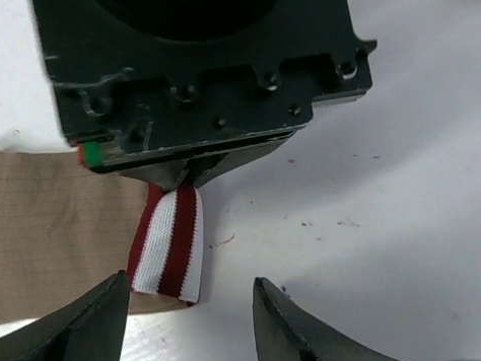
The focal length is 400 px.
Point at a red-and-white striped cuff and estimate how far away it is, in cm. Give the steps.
Location: (164, 261)
Edges: (134, 240), (202, 245)
Size in the image = √((202 - 134)² + (245 - 240)²) = 68 px
Real size ≈ 3.1 cm
Depth = focal length × real size / size in the image = 400 × 3.1 / 68 = 18.2 cm
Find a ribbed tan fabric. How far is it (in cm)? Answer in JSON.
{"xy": [9, 234], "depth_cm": 21.0}
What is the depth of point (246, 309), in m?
0.190
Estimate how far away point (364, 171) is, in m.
0.190
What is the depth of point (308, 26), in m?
0.097
